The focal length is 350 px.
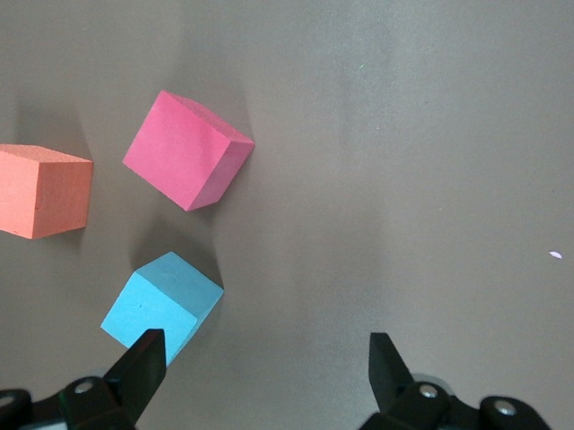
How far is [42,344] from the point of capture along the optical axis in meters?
0.356

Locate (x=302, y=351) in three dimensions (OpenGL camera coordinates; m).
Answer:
(0.012, -0.120, -0.312)

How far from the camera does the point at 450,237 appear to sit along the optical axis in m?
0.277

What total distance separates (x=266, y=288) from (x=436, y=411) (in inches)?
8.71

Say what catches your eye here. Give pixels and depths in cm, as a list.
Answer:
- light blue block (162, 307): 26.1 cm

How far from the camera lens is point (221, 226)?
305 mm

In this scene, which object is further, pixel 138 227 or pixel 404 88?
pixel 138 227

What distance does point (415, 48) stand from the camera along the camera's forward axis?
0.258 metres

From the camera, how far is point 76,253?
0.332 metres

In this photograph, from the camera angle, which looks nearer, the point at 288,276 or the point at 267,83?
the point at 267,83

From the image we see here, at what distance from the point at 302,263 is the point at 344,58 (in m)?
0.169

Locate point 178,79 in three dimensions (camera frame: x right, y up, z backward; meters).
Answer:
(-0.094, 0.117, -0.290)

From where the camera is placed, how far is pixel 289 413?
12.80 inches

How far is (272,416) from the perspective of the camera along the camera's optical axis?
12.93 inches

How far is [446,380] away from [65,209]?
0.358 m

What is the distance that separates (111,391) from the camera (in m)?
0.112

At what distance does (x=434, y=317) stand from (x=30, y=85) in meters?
0.409
